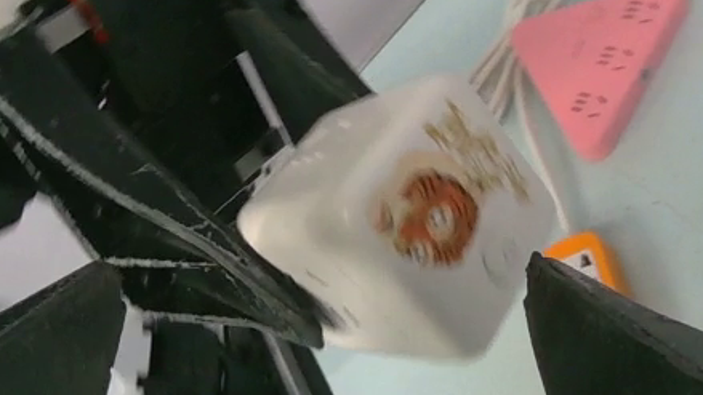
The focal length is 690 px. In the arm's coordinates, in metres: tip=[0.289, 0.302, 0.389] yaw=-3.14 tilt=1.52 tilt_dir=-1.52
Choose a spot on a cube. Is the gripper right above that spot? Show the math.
Cube: at (394, 216)
Spot straight below the gripper: (355, 284)
Error right in the image ≈ 0.014 m
Error up in the image ≈ 0.011 m
Image right, in the arm's axes = (cos(yaw), sin(yaw)) = (cos(-3.14), sin(-3.14)) = (-1.000, -0.002)
Image up, in the arm's axes = (-sin(yaw), cos(yaw)) = (0.002, -1.000)
Move = error right · image right + error up · image up = 0.014 · (-1.000, -0.002) + 0.011 · (0.002, -1.000) = (-0.014, -0.011) m
New position = tip + move = (0.289, 0.302) + (-0.014, -0.011) = (0.275, 0.291) m
Distance to move = √((-0.014)² + (-0.011)²) = 0.018 m
Lined up (within 0.02 m)? 0.018 < 0.02, so yes
